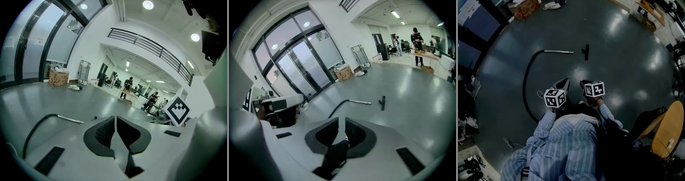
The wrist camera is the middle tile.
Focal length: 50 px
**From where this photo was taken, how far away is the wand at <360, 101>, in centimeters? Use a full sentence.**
The wand at <360, 101> has a depth from the camera of 106.1cm.

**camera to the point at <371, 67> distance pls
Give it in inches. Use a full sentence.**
The camera is separated from the point at <371, 67> by 83.6in.

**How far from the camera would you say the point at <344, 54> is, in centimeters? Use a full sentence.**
Measured from the camera, the point at <344, 54> is 202.5cm away.

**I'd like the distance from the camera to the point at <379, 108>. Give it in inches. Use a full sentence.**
The range from the camera to the point at <379, 108> is 30.4in.

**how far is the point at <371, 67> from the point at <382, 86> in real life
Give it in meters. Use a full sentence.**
The Euclidean distance from the point at <382, 86> to the point at <371, 67> measures 1.470m.

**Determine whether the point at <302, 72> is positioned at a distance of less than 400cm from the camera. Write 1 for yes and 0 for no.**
1

